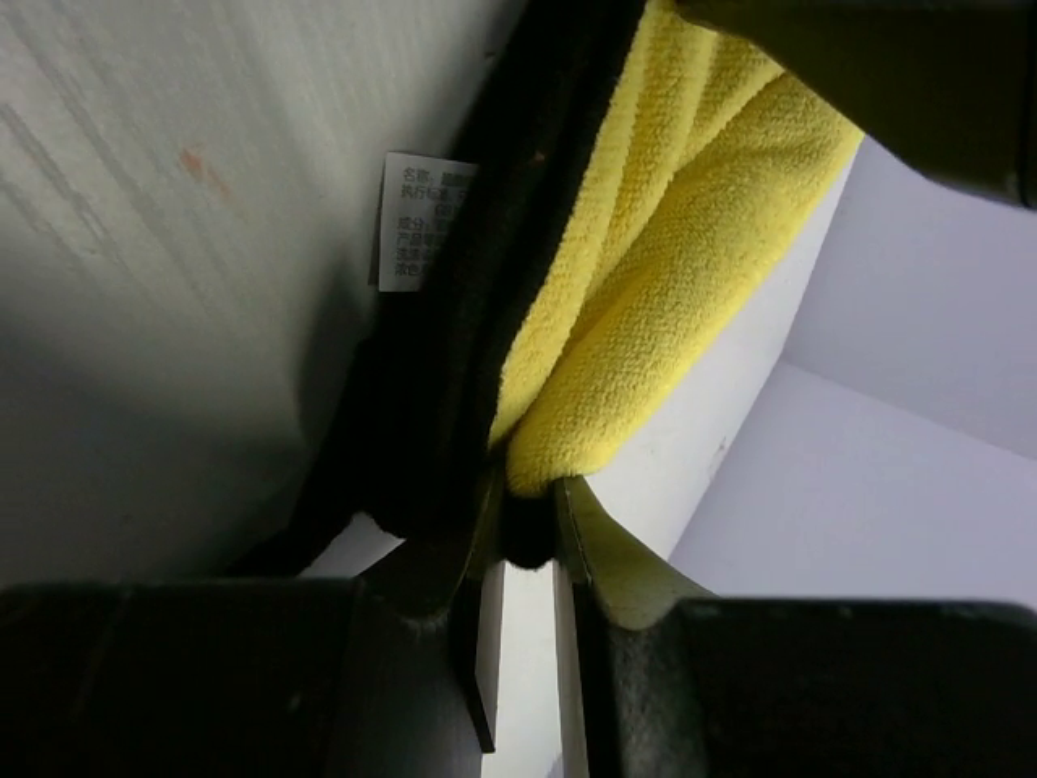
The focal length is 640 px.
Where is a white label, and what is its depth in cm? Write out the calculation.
Position in the image: (423, 187)
Edges: (414, 290), (432, 158)
Size in the image = √((432 − 414)² + (290 − 158)²) = 133 px
Actual size ≈ 2.0 cm
Depth = focal length × actual size / size in the image = 640 × 2.0 / 133 = 9.6 cm
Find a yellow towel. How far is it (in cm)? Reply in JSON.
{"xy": [718, 153], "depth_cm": 13.9}
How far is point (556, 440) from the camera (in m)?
0.127
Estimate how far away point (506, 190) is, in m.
0.098
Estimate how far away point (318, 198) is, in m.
0.080
